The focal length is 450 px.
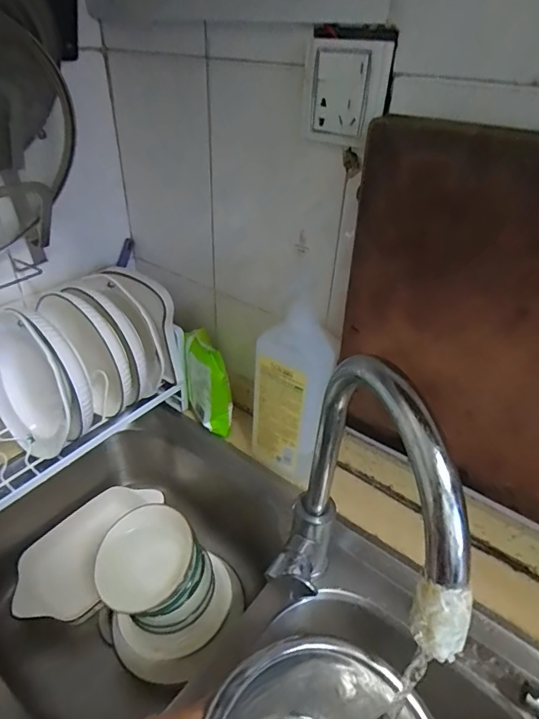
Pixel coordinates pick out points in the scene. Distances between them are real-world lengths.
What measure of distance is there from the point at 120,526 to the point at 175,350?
0.248 metres

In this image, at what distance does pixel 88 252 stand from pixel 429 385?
1.751ft

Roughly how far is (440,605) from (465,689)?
359 mm

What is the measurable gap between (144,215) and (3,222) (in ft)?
0.840

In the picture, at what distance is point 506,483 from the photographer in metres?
0.465

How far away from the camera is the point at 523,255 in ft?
1.129

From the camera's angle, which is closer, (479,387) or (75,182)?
(479,387)

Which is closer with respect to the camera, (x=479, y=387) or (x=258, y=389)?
(x=479, y=387)

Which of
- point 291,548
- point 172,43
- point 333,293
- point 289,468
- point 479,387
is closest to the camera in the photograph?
point 479,387

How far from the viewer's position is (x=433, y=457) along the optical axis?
0.823 ft

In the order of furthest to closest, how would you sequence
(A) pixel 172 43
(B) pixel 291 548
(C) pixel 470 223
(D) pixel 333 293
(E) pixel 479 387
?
1. (A) pixel 172 43
2. (D) pixel 333 293
3. (B) pixel 291 548
4. (E) pixel 479 387
5. (C) pixel 470 223

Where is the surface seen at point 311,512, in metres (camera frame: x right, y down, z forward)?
(0.045, 0.165, 0.484)

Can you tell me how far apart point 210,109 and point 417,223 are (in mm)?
329

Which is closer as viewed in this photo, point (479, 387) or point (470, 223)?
point (470, 223)

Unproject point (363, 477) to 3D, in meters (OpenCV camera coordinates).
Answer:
(0.134, 0.168, 0.639)

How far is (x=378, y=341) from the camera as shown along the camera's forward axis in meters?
0.464

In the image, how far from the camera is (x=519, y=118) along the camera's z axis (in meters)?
0.361

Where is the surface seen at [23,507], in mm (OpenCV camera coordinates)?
(-374, 225, 684)

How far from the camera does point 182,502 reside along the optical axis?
0.795 meters

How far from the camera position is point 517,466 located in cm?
44.7

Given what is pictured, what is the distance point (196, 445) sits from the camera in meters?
0.769

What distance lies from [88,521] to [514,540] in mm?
627

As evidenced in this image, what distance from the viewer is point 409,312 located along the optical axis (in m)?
0.427
